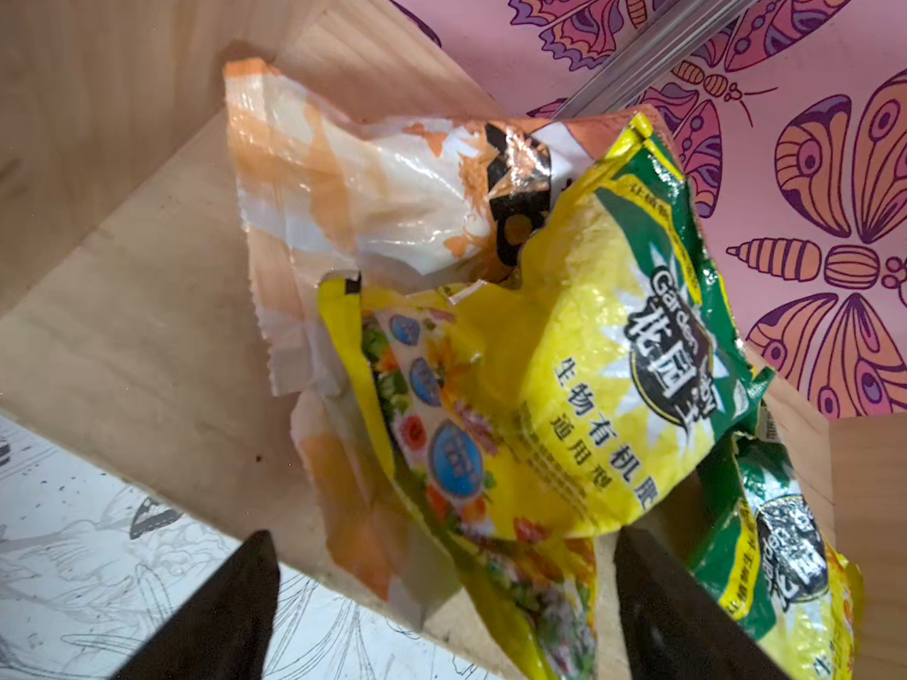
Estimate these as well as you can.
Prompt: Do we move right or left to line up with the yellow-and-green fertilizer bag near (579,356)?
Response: right

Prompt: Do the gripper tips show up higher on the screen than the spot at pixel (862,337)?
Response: no

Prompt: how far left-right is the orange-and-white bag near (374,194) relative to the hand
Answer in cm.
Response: left 2.3

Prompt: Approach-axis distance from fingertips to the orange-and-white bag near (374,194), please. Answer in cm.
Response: 6.6

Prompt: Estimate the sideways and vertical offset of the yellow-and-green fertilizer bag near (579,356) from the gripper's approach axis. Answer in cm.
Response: right 3.2 and up 2.3

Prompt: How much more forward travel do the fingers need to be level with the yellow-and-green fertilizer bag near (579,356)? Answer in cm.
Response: 3.6

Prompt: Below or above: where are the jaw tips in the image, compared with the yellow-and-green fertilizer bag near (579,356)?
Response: below

